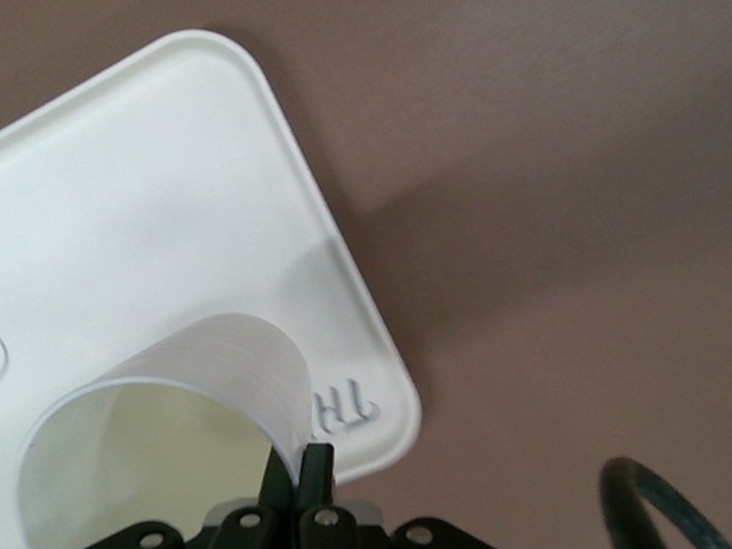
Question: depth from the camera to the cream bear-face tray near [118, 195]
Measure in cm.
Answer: 26.0 cm

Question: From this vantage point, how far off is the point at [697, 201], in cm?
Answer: 24.8 cm

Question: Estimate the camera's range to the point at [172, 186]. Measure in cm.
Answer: 25.7 cm

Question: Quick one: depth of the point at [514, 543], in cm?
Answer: 29.8 cm

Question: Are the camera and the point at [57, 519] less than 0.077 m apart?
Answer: No

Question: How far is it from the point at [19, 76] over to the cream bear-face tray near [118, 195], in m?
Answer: 0.072 m

